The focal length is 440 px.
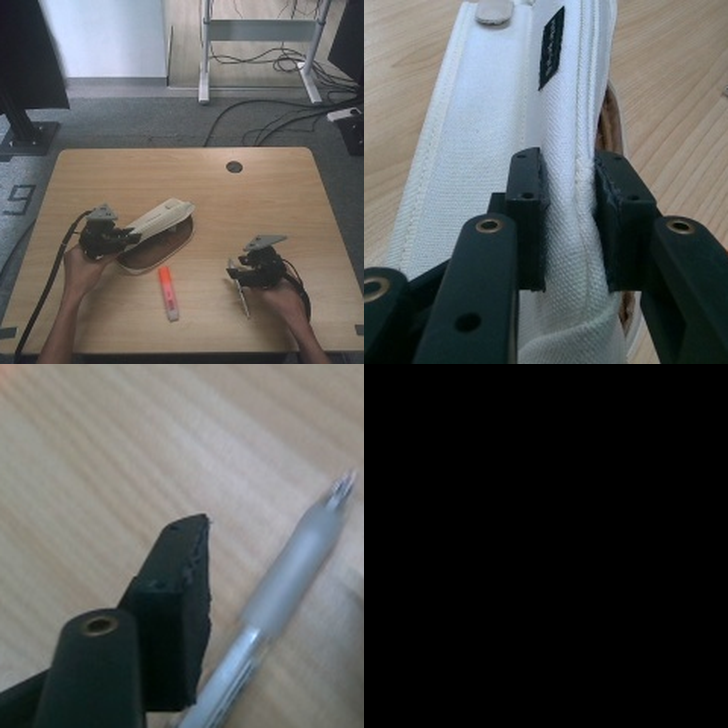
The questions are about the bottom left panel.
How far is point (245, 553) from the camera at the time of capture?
5.09 inches

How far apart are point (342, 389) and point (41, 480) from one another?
4.21 inches

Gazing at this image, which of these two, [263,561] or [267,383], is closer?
[263,561]

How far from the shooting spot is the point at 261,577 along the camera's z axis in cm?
12.5

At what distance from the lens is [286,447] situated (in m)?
0.14

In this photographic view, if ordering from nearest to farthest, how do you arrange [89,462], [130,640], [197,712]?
[130,640]
[197,712]
[89,462]

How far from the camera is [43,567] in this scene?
0.14 metres

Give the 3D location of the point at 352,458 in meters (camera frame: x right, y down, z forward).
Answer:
(0.054, -0.028, 0.131)

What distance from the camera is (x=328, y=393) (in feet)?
0.47

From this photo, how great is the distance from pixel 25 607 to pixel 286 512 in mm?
83

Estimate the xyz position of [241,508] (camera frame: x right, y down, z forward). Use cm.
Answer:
(1.9, -1.2, 13.5)

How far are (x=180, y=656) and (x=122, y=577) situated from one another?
64mm

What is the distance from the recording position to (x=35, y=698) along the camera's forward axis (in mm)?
68

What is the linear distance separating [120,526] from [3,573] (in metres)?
0.04

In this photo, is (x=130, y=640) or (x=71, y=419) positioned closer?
(x=130, y=640)

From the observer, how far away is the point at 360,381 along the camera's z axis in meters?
0.14

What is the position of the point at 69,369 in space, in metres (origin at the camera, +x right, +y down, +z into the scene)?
(-0.042, -0.068, 0.173)

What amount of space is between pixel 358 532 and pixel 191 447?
0.06 metres

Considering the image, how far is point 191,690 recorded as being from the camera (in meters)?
0.08

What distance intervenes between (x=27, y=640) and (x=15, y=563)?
0.083 ft

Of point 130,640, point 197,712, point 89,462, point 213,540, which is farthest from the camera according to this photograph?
point 89,462

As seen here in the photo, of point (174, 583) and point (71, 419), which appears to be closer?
point (174, 583)

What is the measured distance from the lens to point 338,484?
12.6 centimetres
